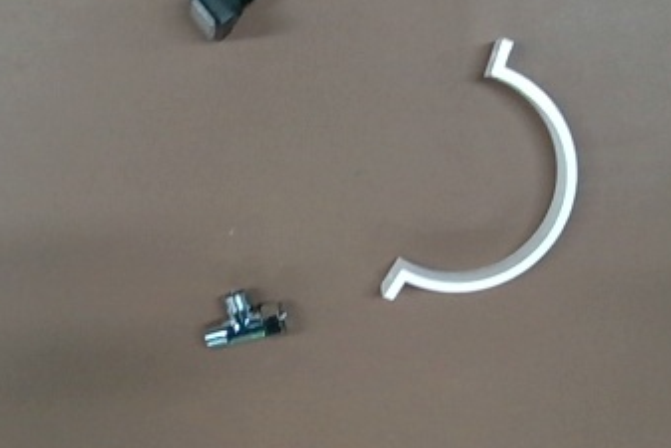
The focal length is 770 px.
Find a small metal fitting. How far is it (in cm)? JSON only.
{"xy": [247, 321], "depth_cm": 54.6}
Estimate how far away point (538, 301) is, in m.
0.550
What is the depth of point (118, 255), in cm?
56.0
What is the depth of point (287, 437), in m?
0.571
